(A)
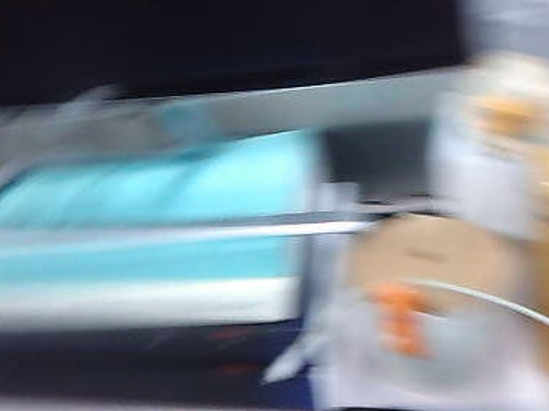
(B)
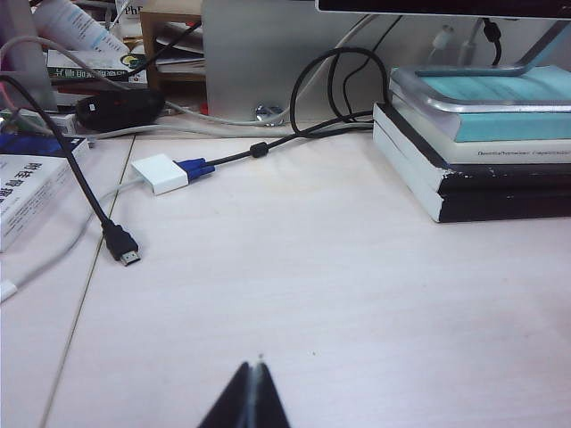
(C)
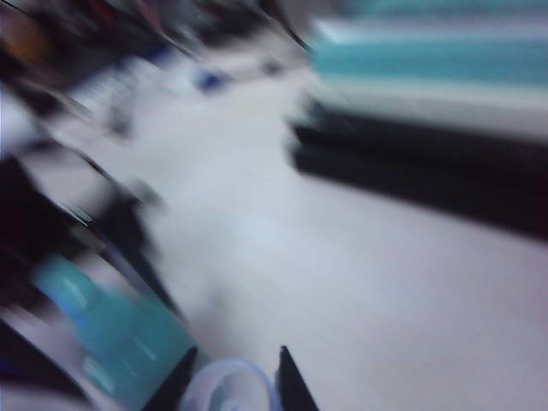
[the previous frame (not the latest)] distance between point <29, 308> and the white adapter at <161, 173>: 179 mm
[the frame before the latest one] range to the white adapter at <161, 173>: 419 mm
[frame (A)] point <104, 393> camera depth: 466 mm
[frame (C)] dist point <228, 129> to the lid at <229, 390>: 399 mm
